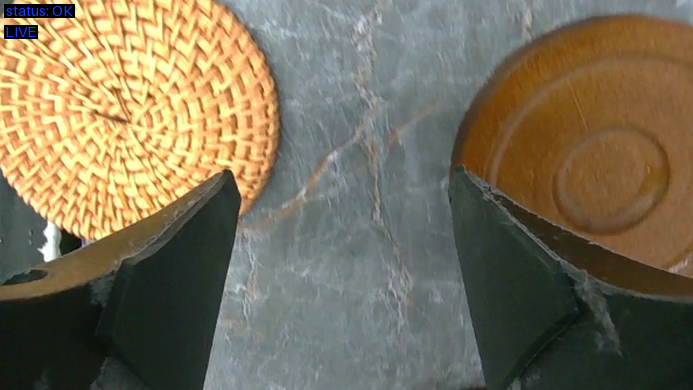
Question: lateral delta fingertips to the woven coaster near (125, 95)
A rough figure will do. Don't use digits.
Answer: Left: seven centimetres

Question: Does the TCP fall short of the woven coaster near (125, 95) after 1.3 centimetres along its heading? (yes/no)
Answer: Yes

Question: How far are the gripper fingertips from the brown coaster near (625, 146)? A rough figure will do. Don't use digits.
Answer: Ten centimetres

